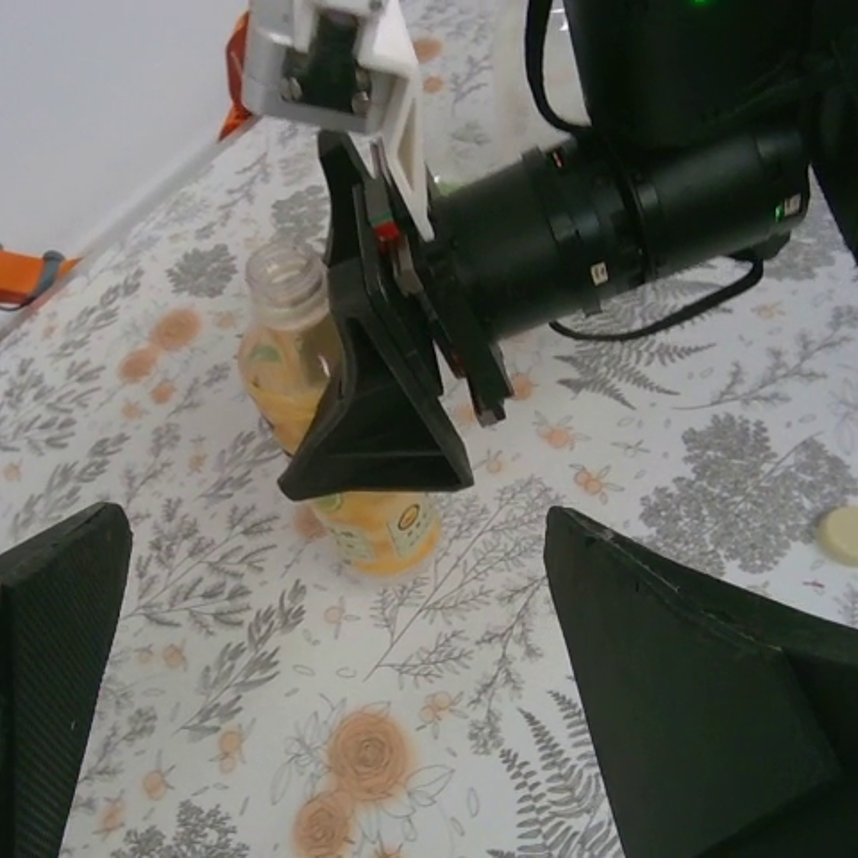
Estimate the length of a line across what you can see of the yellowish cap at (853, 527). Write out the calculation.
Real size ~ 3.2 cm
Edges: (853, 504), (853, 565)
Size in the image = 565 - 504 = 61 px
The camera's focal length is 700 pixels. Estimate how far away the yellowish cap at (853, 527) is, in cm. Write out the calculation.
Depth = focal length * real size / size in the image = 700 * 3.2 / 61 = 36.7 cm
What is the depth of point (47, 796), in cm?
10.8
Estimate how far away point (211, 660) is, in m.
0.413
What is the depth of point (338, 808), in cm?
35.9
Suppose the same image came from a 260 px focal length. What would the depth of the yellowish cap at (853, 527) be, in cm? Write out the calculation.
Depth = focal length * real size / size in the image = 260 * 3.2 / 61 = 13.6 cm
